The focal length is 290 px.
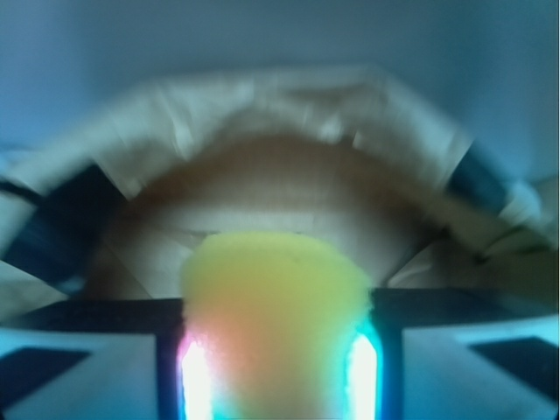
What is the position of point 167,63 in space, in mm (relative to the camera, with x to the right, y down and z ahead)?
(-64, -98, 183)

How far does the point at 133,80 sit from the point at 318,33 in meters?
0.125

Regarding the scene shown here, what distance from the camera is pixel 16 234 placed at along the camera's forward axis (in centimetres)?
8.0

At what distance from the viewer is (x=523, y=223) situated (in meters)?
0.085

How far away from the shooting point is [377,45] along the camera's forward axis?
0.187 meters

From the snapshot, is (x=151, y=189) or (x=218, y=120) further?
(x=151, y=189)

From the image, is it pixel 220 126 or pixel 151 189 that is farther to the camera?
pixel 151 189

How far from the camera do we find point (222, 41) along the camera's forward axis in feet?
0.601

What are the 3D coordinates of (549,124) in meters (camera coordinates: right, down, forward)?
(0.206, -0.065, 0.185)

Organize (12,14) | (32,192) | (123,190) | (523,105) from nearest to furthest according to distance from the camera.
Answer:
(32,192), (123,190), (12,14), (523,105)

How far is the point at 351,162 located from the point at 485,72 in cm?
11.8

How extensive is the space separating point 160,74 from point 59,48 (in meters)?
0.067

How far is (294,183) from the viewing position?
187 millimetres

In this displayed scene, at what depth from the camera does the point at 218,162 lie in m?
0.180

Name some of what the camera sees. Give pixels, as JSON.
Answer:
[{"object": "brown paper bag", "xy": [290, 96]}, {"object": "green sponge", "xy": [276, 297]}]

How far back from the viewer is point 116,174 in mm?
98

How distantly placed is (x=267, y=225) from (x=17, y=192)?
0.131m

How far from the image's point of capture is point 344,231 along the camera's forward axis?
192 millimetres
